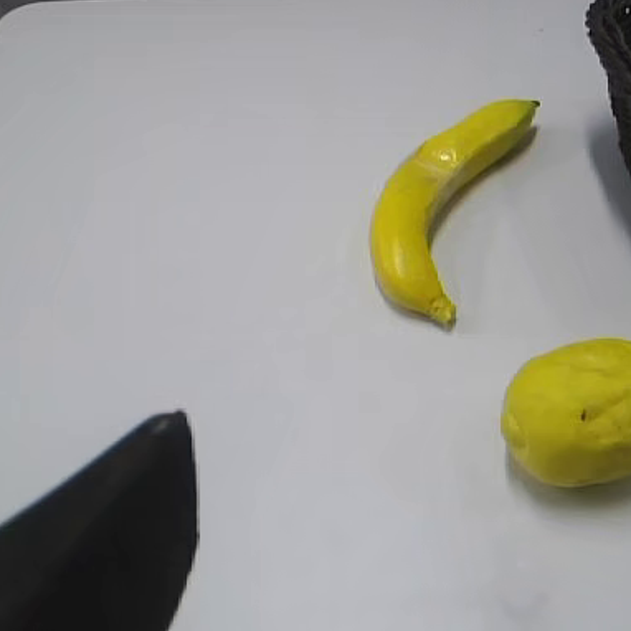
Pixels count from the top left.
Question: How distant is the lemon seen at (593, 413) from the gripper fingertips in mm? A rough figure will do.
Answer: 250

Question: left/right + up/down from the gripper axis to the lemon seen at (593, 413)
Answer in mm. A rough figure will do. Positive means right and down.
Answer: 74, 116

